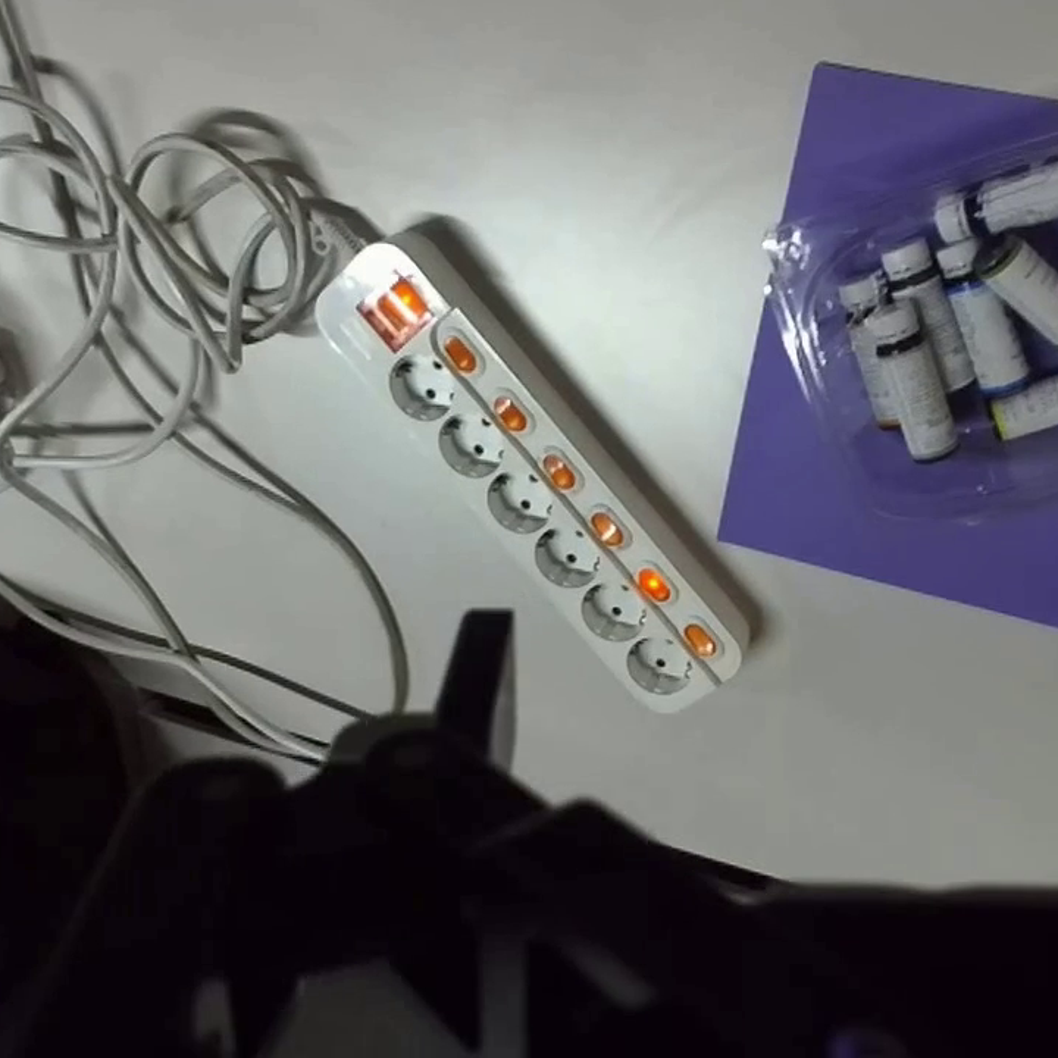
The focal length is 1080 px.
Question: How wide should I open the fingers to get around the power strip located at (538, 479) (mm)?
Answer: 83

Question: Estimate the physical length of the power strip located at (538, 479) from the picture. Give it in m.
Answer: 0.314

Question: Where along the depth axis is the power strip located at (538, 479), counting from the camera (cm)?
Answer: 60.5

